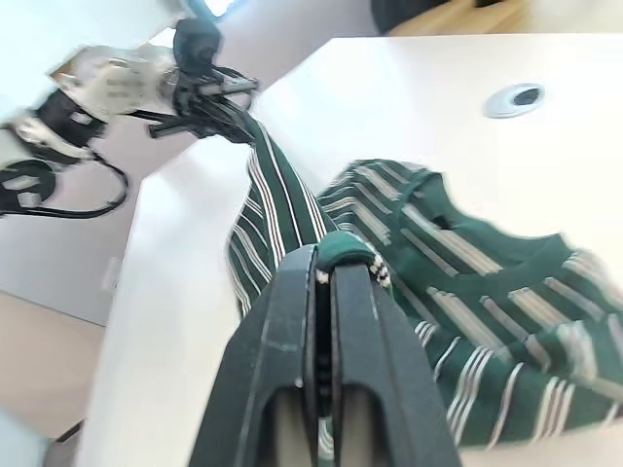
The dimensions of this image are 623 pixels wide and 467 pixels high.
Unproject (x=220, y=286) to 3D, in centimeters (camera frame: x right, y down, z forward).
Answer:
(-12.2, 5.0, 38.1)

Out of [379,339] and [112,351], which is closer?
[379,339]

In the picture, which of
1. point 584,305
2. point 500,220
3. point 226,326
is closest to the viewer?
point 584,305

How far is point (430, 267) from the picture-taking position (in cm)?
23.1

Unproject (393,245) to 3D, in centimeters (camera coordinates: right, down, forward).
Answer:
(7.0, -0.2, 26.1)

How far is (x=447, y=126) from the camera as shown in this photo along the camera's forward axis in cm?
35.1

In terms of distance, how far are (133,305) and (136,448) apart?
24.4cm

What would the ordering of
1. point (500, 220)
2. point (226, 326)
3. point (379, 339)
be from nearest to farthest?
point (379, 339) → point (500, 220) → point (226, 326)

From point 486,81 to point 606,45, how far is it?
118mm

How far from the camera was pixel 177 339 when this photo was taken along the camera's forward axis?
0.36m

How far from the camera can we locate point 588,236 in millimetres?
196

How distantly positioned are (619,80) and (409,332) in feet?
1.23

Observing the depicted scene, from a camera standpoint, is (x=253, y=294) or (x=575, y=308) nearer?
(x=575, y=308)

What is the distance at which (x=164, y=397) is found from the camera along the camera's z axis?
1.006ft

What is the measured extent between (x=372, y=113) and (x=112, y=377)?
52.4 cm

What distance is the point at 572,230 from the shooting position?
205mm

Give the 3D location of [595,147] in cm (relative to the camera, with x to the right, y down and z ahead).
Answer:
(22.7, -8.1, 23.6)

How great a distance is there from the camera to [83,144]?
328 millimetres

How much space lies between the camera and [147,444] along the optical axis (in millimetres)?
279

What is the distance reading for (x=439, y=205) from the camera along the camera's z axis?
27.2 centimetres

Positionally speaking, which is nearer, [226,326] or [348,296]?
[348,296]

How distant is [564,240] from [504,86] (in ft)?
0.78

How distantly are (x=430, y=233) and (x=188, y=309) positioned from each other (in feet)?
1.02
